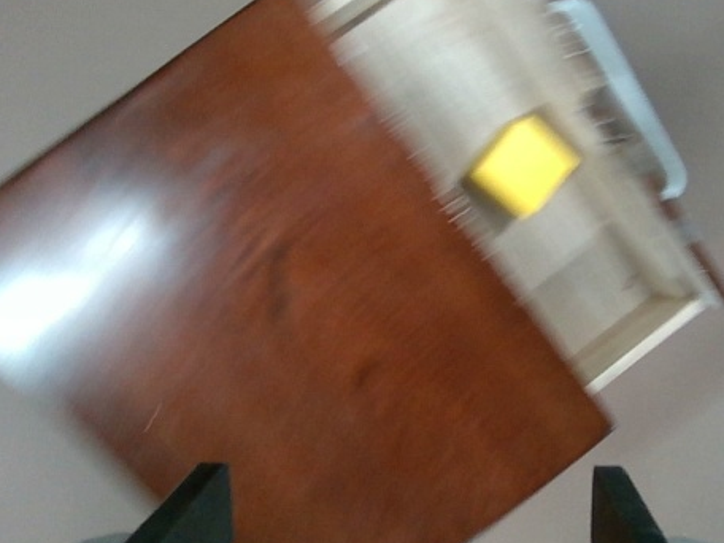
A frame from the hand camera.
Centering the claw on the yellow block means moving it 6 centimeters right and 11 centimeters up.
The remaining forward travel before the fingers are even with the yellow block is 27 centimeters.
